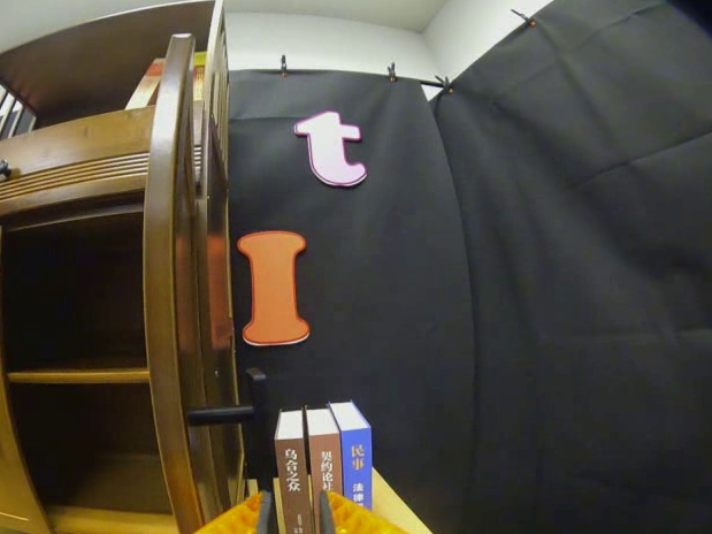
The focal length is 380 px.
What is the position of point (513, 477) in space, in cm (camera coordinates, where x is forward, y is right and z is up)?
(77.7, 46.2, -60.0)

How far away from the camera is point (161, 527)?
1.200 feet

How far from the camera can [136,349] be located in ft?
2.147

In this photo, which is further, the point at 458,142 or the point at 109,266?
the point at 458,142

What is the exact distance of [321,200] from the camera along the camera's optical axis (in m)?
1.029

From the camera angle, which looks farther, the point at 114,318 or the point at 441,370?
the point at 441,370

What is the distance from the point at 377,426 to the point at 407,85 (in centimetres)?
130.1

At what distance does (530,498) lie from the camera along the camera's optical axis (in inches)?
27.50

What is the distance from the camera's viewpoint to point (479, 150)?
3.446 feet

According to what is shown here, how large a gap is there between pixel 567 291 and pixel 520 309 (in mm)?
162

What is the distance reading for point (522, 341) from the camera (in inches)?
34.17

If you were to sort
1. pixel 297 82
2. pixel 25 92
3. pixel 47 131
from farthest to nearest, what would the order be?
pixel 297 82, pixel 25 92, pixel 47 131

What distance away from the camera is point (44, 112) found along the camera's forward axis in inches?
28.35

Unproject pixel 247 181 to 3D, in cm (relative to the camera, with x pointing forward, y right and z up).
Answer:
(99.3, -29.4, 28.4)

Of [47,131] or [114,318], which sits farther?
[114,318]

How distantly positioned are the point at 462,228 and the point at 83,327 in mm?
1061

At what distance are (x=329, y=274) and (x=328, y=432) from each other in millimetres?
597

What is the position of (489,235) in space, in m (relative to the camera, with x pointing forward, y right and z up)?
(1.022, 0.389, 0.112)

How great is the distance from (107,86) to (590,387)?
145.3cm

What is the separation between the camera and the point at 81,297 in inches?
25.16

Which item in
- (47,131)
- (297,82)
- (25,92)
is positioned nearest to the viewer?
(47,131)

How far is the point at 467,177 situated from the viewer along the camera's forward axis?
109.2cm

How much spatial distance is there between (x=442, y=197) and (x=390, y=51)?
1.437 meters
